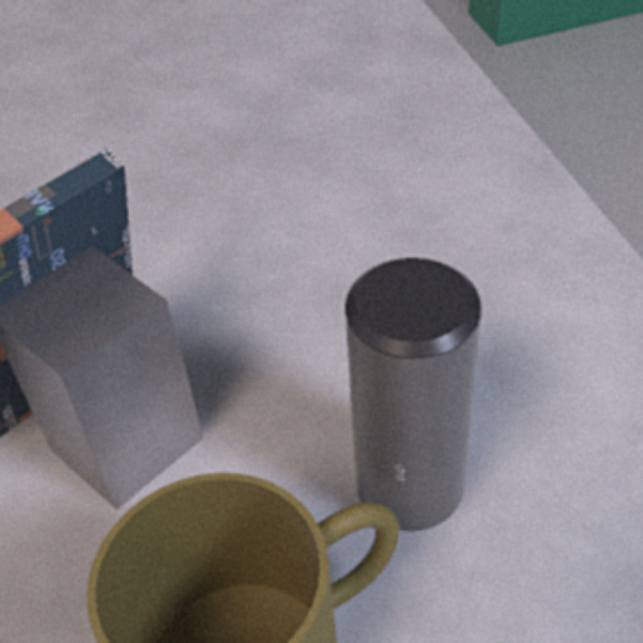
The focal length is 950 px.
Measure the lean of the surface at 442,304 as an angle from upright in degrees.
90
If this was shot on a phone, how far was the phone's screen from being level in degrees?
42
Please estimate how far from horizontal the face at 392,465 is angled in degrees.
90
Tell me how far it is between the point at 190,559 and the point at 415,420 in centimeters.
11.2
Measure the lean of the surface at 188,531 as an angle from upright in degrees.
0
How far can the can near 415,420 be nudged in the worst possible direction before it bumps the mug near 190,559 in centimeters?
2.2
